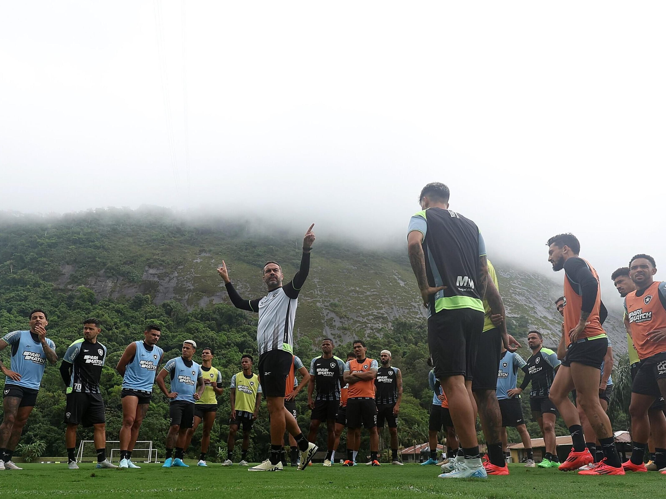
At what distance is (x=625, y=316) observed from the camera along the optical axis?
6.75 m

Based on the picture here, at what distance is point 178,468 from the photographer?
772 cm

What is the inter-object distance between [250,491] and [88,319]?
6.16 m

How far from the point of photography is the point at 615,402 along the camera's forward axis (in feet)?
99.7

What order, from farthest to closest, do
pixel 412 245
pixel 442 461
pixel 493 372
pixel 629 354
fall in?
1. pixel 442 461
2. pixel 629 354
3. pixel 493 372
4. pixel 412 245

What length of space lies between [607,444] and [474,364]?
1.69 metres

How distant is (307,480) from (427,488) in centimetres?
145

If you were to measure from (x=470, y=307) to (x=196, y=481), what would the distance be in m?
2.79

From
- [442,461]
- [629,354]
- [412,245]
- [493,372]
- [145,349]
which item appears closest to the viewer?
[412,245]

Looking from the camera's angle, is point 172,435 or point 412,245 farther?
point 172,435

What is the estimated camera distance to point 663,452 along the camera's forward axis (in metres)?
5.87

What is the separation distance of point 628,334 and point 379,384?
5.89m

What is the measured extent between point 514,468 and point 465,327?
13.6ft

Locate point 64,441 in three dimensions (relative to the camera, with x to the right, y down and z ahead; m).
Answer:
(-21.75, 15.56, 40.37)

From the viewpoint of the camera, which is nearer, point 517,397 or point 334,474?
point 334,474

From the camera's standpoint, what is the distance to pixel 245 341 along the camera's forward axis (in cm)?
7269

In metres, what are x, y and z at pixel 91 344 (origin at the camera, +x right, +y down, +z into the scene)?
(-3.78, 1.49, 7.80)

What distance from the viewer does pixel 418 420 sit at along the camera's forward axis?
4743cm

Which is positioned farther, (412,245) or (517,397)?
(517,397)

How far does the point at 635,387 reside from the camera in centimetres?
605

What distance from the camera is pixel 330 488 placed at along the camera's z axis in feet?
11.1

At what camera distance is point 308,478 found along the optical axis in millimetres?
4572

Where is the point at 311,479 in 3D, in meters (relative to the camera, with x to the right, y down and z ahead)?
(-0.19, 2.01, 4.44)
